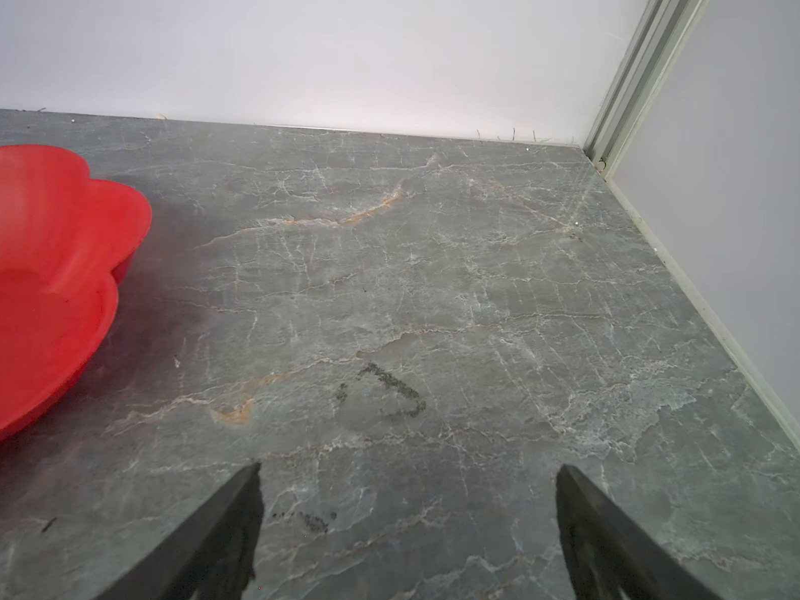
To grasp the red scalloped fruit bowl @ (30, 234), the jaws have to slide left.
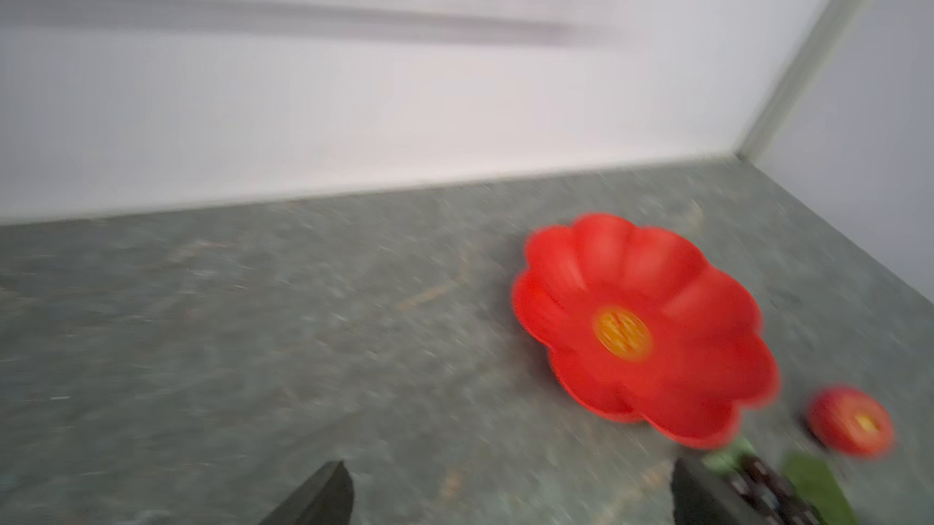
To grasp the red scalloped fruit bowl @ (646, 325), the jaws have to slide right.
